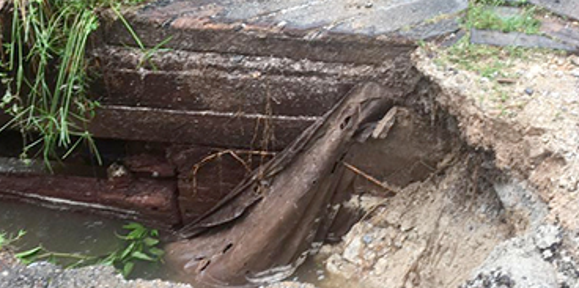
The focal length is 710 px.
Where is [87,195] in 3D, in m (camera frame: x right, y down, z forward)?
(-1.11, 0.28, 4.04)

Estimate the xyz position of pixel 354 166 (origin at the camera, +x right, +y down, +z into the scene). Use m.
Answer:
(0.30, 0.10, 3.24)

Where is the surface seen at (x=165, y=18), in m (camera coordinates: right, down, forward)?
(-0.58, -0.59, 3.40)

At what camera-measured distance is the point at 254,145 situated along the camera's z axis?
347 cm

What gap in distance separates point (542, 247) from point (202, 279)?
174 centimetres

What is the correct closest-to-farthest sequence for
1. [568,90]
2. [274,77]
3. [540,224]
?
1. [540,224]
2. [568,90]
3. [274,77]

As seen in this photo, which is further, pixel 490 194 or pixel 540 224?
pixel 490 194

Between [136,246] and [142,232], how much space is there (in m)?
0.10

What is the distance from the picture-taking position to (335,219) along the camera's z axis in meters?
3.37

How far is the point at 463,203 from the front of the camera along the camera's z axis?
117 inches

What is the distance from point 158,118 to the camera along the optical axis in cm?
350

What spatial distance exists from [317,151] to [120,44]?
1.08 meters

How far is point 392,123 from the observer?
3089 millimetres

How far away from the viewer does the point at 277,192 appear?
3.34 m

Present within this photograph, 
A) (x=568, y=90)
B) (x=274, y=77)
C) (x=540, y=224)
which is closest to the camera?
(x=540, y=224)

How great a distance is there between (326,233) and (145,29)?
129 cm

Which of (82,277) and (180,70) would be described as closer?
(82,277)

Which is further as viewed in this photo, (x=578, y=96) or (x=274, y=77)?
(x=274, y=77)

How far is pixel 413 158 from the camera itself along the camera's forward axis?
3.17 metres

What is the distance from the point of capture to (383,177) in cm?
325

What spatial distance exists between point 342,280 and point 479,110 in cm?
102

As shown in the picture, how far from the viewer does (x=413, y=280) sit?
298 centimetres

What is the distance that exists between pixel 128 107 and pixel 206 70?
0.47 metres
